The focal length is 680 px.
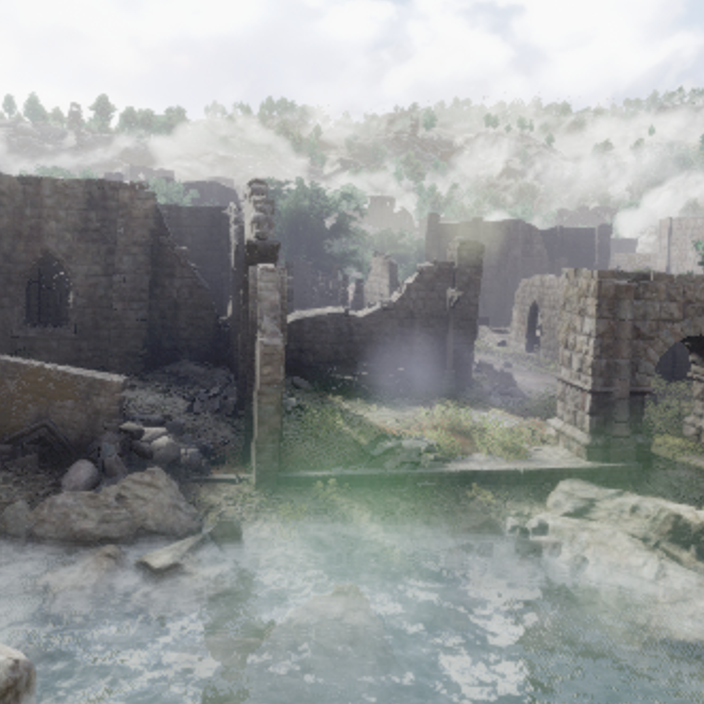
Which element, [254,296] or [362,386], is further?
[362,386]

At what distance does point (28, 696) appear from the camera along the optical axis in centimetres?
1100

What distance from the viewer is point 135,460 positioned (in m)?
18.7

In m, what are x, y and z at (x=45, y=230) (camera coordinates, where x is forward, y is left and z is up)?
(27.16, 11.31, 4.69)

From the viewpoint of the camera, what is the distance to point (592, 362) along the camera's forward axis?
21.0 metres

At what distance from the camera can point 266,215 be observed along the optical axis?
21.2 metres

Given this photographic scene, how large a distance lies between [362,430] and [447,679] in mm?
9676

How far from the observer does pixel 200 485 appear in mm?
18517

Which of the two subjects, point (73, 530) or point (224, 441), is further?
point (224, 441)

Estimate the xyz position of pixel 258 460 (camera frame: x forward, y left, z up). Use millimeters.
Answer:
(18580, 2301, -2749)

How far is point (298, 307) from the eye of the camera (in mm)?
59237

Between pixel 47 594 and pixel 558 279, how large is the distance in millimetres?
37857

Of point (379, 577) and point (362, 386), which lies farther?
point (362, 386)

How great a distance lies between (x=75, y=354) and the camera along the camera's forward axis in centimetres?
2804

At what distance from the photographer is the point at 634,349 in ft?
69.1

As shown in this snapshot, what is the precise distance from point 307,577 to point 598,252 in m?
67.2

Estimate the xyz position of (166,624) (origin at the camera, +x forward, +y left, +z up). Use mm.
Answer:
(14450, 3471, -5231)

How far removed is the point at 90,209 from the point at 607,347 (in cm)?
1988

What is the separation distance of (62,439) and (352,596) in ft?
29.4

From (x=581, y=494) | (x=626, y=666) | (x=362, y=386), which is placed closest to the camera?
(x=626, y=666)

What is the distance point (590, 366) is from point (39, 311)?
27.8 metres

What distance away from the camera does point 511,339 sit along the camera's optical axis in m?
51.6

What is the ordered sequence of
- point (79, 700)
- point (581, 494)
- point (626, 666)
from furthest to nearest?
1. point (581, 494)
2. point (626, 666)
3. point (79, 700)
